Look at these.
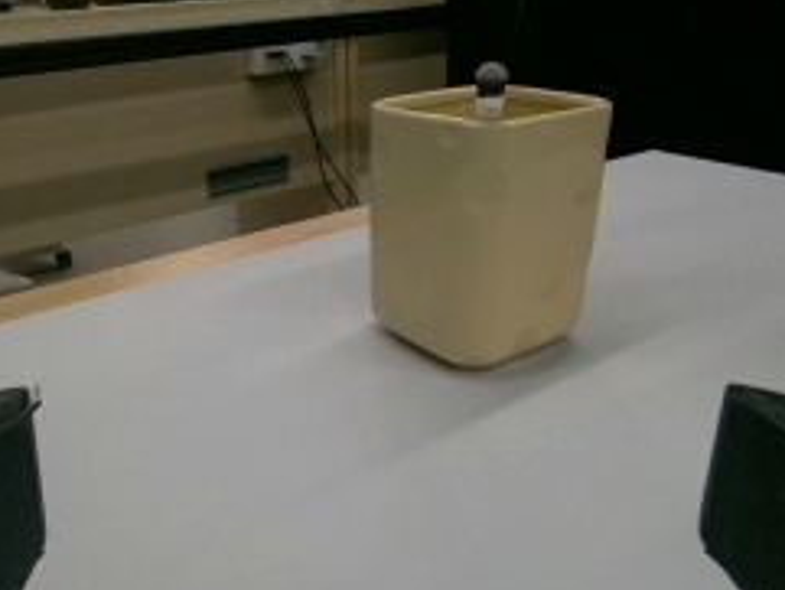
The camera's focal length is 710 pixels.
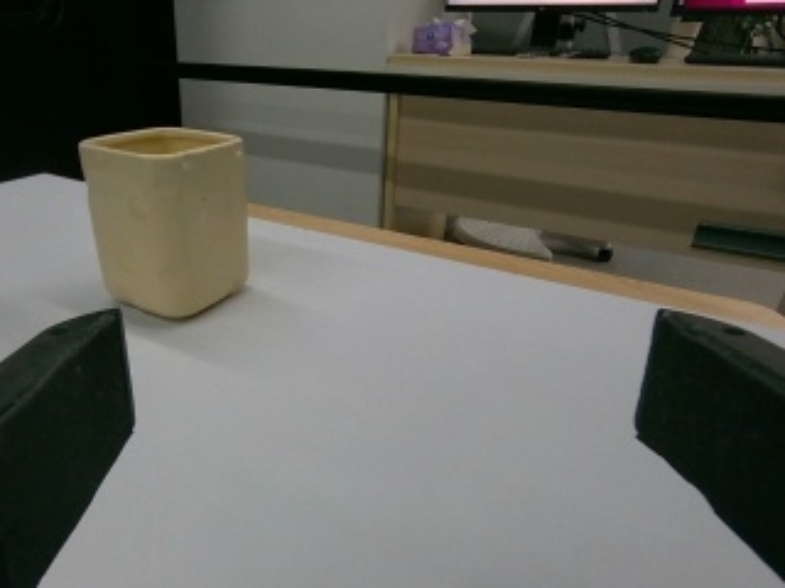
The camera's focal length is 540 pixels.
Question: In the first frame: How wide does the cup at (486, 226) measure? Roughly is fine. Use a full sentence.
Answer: Measured across, the cup at (486, 226) comes to 10 cm.

